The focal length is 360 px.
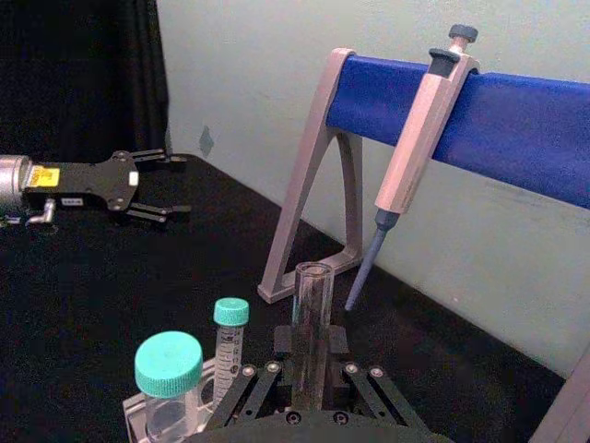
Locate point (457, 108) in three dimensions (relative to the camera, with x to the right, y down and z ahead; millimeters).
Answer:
(121, -83, 264)

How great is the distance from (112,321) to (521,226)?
1.400ft

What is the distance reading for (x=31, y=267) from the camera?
0.446 metres

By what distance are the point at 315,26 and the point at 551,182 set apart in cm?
39.5

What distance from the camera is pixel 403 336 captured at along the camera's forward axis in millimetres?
390

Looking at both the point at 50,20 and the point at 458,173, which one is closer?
the point at 458,173

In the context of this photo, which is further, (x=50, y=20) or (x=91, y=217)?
(x=50, y=20)

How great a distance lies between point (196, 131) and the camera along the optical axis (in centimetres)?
85.8

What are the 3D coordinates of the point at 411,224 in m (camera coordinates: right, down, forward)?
(0.150, 0.004, 0.457)

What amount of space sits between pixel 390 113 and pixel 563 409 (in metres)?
0.237

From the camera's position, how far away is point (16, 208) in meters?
0.331

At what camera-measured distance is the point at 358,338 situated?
38.3 centimetres

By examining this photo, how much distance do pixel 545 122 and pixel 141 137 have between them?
3.036 feet

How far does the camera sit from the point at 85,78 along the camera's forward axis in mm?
841

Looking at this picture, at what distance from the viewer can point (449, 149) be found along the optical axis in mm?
268

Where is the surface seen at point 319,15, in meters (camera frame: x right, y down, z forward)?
(0.037, -0.281, 0.491)

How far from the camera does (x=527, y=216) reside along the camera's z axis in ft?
1.160

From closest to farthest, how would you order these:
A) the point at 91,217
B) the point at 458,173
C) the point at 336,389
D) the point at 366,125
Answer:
the point at 336,389 → the point at 366,125 → the point at 458,173 → the point at 91,217

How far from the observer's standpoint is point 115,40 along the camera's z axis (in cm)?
85.1

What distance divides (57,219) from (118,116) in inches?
17.79

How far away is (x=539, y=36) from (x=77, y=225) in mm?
611

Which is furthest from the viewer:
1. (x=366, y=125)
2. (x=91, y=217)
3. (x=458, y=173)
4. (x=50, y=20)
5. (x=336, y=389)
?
(x=50, y=20)

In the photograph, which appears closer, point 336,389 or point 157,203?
point 336,389
